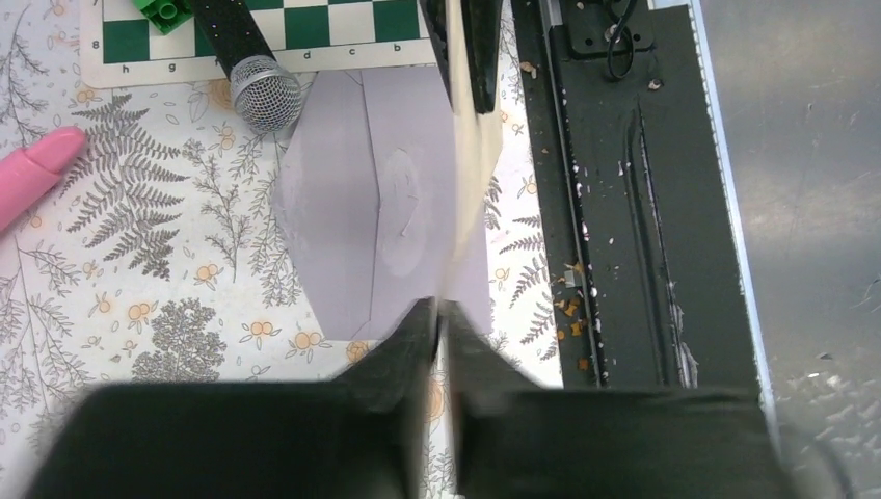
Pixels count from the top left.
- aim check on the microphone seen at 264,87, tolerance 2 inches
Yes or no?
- No
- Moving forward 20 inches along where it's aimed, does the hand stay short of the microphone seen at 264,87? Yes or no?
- No
